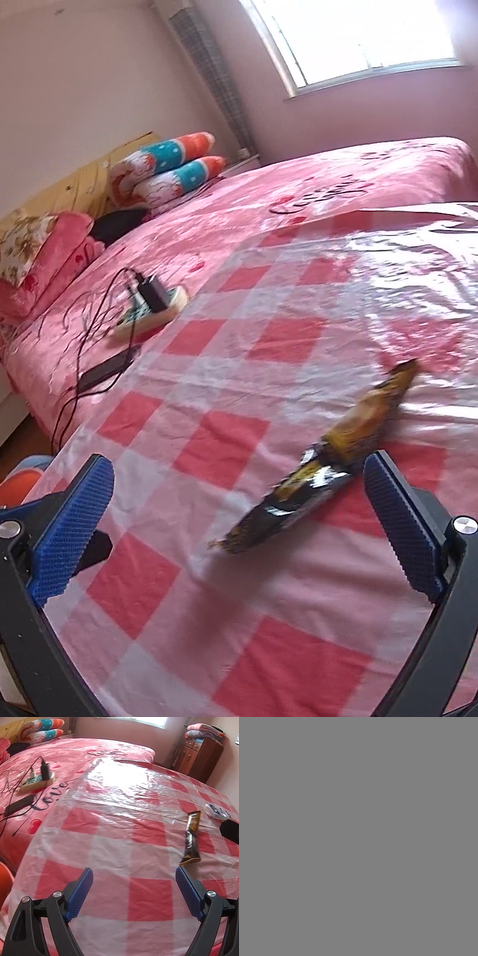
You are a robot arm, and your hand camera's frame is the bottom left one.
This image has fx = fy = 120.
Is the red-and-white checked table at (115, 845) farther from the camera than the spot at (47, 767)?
nope
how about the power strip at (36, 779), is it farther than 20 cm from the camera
yep
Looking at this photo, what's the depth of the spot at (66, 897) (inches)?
2.8 in
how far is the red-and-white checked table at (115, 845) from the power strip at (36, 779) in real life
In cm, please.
52.4 cm
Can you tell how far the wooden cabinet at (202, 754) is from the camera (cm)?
101.4 cm
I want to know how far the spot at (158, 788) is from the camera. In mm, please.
308 mm
